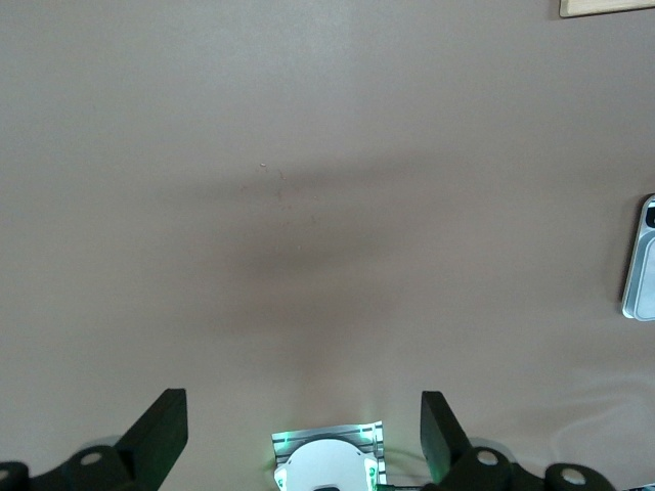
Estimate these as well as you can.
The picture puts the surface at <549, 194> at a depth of 558 millimeters.
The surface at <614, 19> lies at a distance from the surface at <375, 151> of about 325 millimeters.
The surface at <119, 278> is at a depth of 563 millimeters.
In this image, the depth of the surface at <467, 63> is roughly 485 millimeters.
